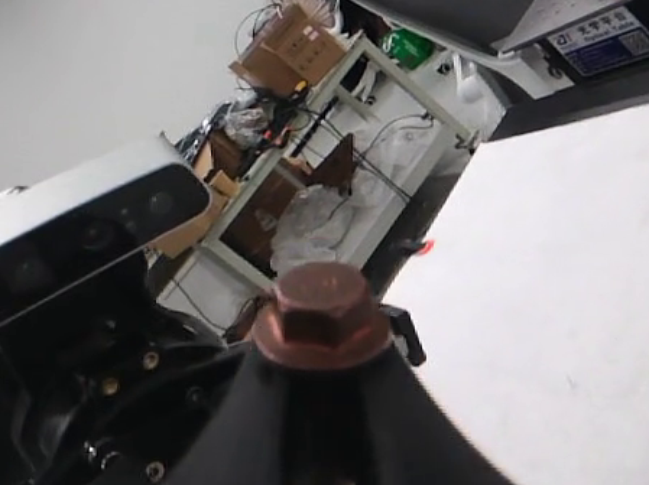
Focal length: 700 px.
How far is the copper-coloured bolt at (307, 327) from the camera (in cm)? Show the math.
Real span: about 1.7 cm
Opposite edges: (263, 352), (370, 292)
Span in the image = sqrt((370 - 263)^2 + (352 - 292)^2) = 123 px
Distance = focal length * real span / span in the image = 700 * 1.7 / 123 = 9.7 cm
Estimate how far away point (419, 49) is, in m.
3.355
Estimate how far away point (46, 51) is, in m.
3.351
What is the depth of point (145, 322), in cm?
23.7
